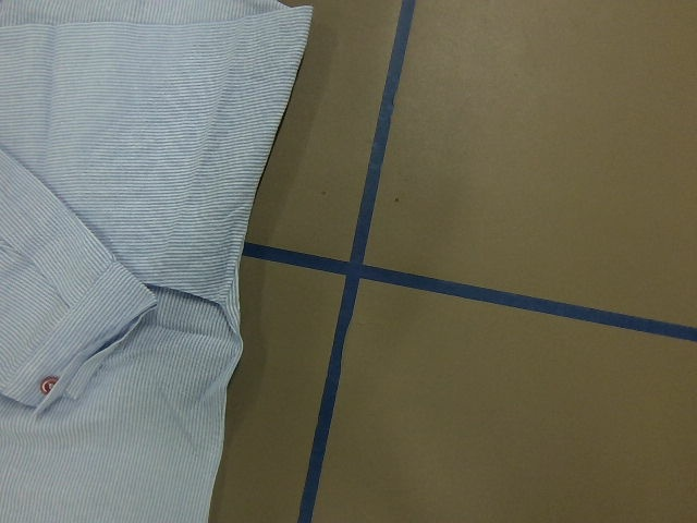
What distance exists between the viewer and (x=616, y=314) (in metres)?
0.367

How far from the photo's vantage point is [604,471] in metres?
0.361

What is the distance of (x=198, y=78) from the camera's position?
37.1 centimetres

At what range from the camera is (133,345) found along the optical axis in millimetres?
357

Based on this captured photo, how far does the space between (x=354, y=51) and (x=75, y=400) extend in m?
0.323

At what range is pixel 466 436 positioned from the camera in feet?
1.187

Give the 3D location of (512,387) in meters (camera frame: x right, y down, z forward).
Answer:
(0.117, 0.092, 0.364)

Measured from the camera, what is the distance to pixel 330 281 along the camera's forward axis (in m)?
0.368

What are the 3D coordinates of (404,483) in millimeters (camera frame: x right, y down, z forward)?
(39, 160, 360)

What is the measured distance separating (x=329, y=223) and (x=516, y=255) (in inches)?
5.49

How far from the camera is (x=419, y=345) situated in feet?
1.200

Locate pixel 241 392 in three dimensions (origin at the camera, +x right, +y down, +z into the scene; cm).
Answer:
(-7.8, 9.6, 36.3)

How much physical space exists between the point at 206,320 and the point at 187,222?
7.2 centimetres

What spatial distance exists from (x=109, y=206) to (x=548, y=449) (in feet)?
1.185

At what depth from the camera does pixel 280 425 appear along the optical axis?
14.25 inches

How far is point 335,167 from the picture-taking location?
14.70 inches

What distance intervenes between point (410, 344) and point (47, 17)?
1.195 feet

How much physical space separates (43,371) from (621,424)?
0.415 metres
